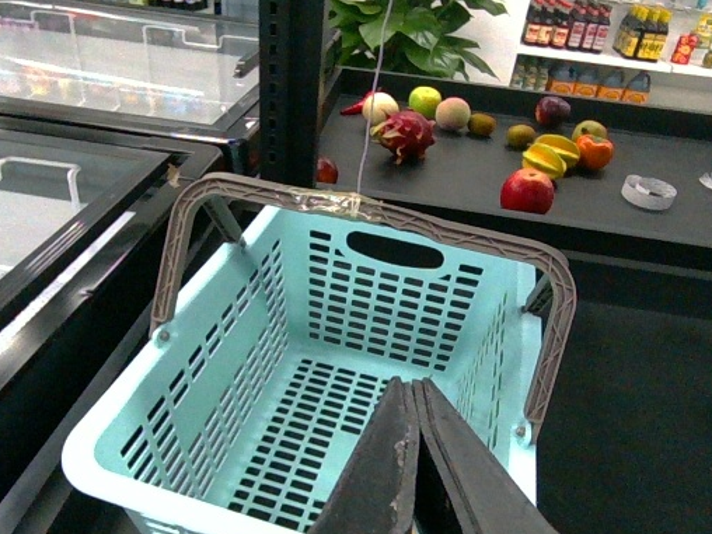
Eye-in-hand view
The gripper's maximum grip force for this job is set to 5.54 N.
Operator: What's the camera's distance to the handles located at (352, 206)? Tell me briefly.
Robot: Roughly 370 mm.
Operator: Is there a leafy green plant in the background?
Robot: Yes, near the top.
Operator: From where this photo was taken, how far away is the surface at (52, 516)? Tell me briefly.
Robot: Depth: 419 mm.
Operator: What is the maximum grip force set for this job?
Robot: The maximum grip force is set to 5.54 N.
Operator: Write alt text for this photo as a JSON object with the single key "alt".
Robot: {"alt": "An empty pale turquoise basket in front of a dark counter with assorted fruit, with bottles on shelves behind"}
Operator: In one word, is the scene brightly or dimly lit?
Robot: Brightly
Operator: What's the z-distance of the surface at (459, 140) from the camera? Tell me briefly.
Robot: It's 1350 mm away.
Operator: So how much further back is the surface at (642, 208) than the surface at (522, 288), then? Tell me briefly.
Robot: 630 mm, approximately.
